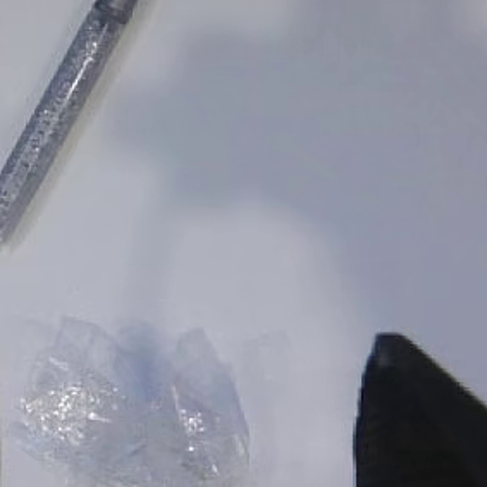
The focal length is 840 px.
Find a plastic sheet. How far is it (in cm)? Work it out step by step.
Position in the image: (133, 450)
Endpoints: (27, 389), (243, 470)
Apparent size = sqrt((243 - 27)**2 + (470 - 389)**2) = 231 px
Actual size ~ 8.4 cm
Depth = focal length * actual size / apparent size = 840 * 8.4 / 231 = 30.5 cm
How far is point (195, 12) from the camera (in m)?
0.315
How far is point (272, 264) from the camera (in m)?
0.303
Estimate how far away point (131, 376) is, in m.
0.309
